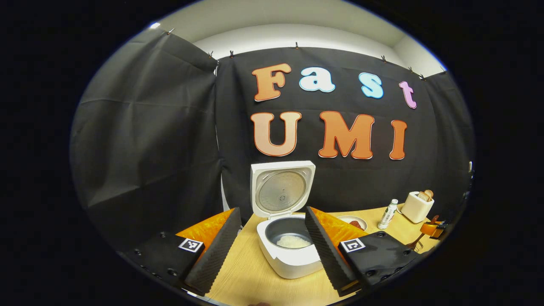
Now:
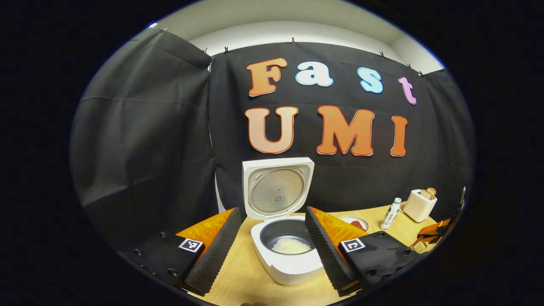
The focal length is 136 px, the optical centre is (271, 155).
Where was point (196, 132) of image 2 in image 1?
[204, 135]
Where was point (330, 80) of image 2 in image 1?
[332, 86]
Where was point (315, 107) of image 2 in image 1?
[317, 112]
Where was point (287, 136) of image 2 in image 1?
[290, 140]
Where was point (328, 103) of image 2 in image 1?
[330, 108]
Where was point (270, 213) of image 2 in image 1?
[274, 211]
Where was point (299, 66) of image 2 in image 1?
[302, 72]
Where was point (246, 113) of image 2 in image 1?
[252, 117]
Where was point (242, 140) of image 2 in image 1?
[248, 143]
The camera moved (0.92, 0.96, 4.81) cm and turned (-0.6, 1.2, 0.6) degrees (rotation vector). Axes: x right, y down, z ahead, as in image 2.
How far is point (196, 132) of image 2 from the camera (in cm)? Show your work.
Match in image 1: (204, 135)
Lens distortion: too large to triangulate
Depth by eye ~ 78.8 cm
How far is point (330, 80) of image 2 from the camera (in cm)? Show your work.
Match in image 1: (332, 86)
Lens distortion: too large to triangulate
Depth by eye ~ 68.6 cm
